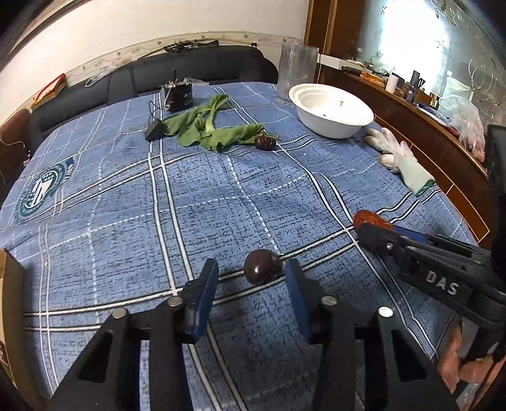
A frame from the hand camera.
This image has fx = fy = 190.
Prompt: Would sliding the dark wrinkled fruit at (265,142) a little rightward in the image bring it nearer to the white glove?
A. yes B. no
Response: A.

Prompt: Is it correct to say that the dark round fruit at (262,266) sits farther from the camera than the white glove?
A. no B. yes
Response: A.

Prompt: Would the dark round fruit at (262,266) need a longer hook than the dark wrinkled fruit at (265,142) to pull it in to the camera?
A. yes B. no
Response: B.

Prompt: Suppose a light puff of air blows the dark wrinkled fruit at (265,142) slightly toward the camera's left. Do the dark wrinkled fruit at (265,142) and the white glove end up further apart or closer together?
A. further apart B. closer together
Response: A.

